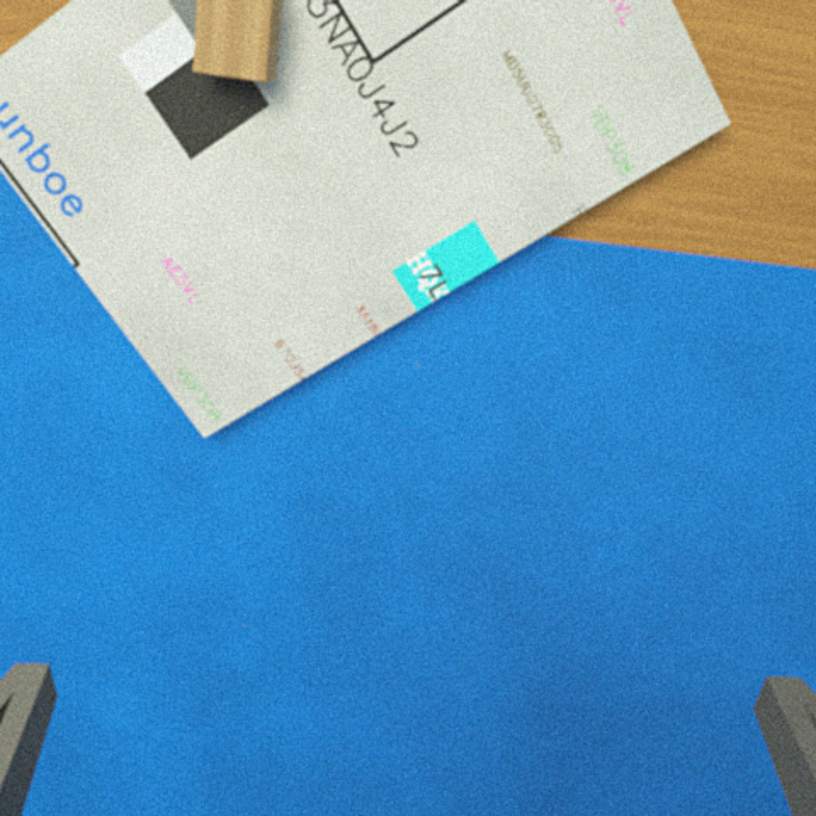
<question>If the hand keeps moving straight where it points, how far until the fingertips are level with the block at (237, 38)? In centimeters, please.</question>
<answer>~24.9 cm.</answer>
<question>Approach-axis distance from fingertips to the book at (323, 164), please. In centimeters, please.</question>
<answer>~26.4 cm.</answer>
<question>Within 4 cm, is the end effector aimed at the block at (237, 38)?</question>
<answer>No.</answer>
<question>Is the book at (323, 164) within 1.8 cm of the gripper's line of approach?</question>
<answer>No.</answer>
